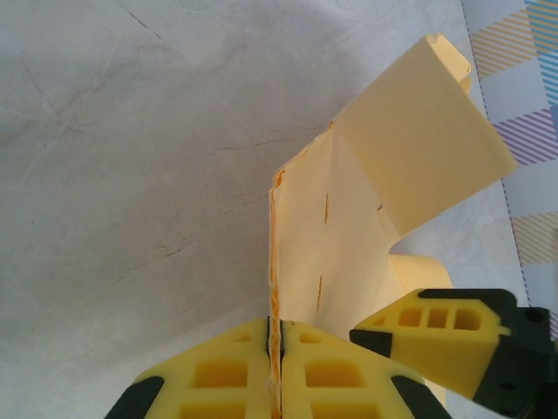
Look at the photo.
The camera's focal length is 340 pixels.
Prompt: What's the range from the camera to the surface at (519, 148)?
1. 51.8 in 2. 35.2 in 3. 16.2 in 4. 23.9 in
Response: 4

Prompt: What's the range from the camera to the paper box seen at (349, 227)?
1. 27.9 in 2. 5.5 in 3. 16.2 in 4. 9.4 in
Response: 4

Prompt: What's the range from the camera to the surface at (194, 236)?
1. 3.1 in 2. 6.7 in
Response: 2

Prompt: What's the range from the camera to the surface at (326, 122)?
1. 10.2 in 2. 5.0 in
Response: 1

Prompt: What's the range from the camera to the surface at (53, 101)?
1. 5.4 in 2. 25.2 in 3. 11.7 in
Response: 1

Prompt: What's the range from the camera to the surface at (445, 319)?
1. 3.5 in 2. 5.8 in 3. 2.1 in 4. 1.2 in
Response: 2

